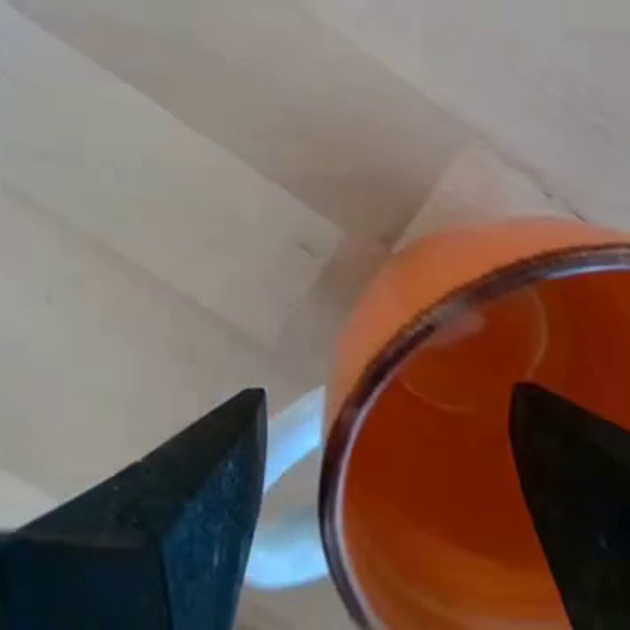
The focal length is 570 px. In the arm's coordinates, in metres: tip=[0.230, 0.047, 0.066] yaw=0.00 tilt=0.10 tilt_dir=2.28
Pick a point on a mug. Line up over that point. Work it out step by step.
Mug: pixel (573, 307)
Where the gripper would land: (384, 306)
Gap right in the image ≈ 0.054 m
Gap up in the image ≈ 0.005 m
Image right, in the arm's axes = (cos(yaw), sin(yaw)) = (cos(0.00), sin(0.00)) = (1.000, 0.000)
Image up, in the arm's axes = (-sin(yaw), cos(yaw)) = (0.000, 1.000)
Move = gap right × image right + gap up × image up = 0.054 × (1.000, 0.000) + 0.005 × (0.000, 1.000) = (0.054, 0.005) m
New position = tip + move = (0.230, 0.047) + (0.054, 0.005) = (0.284, 0.052) m
Distance to move = √(0.054² + 0.005²) = 0.054 m
Lined up before moving (within 0.02 m)? 0.054 ≥ 0.02, so no
